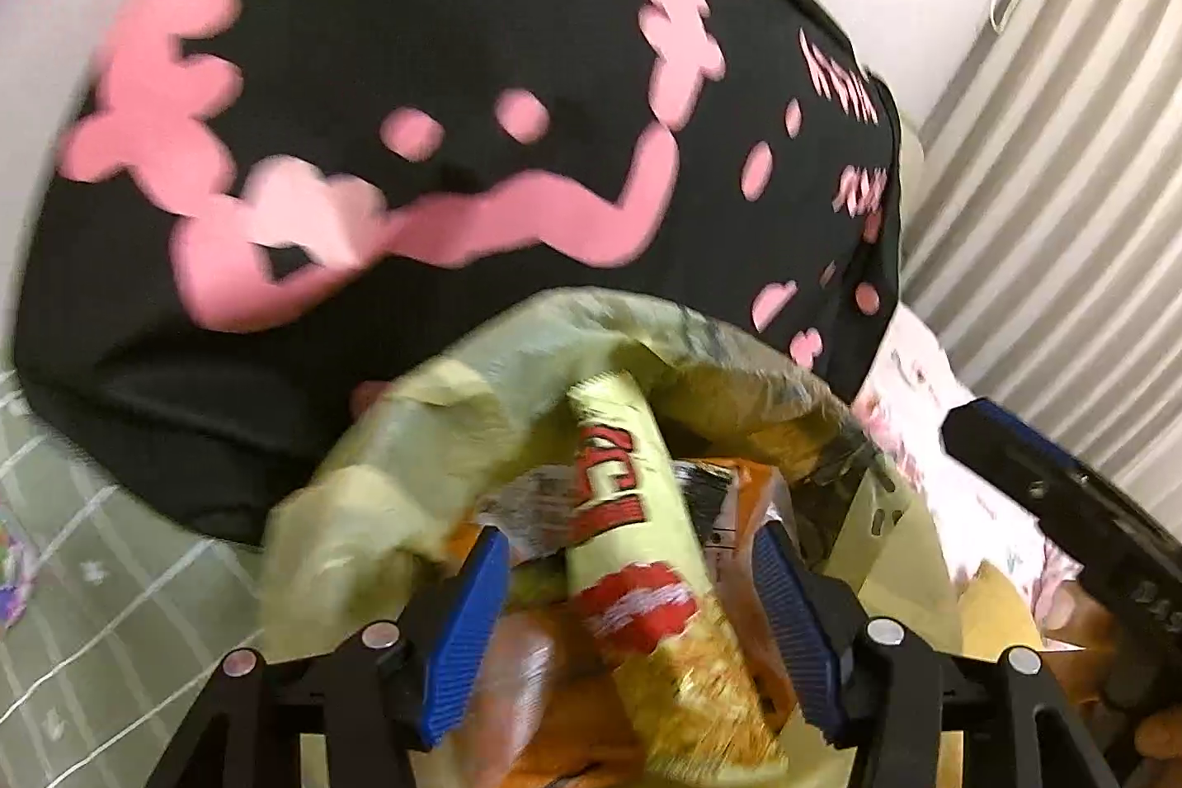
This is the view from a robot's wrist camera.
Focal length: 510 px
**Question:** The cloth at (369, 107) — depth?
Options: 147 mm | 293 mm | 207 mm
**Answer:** 147 mm

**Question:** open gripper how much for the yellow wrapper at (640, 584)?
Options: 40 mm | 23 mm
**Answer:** 40 mm

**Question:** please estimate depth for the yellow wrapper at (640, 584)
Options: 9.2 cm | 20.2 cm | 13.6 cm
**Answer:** 13.6 cm

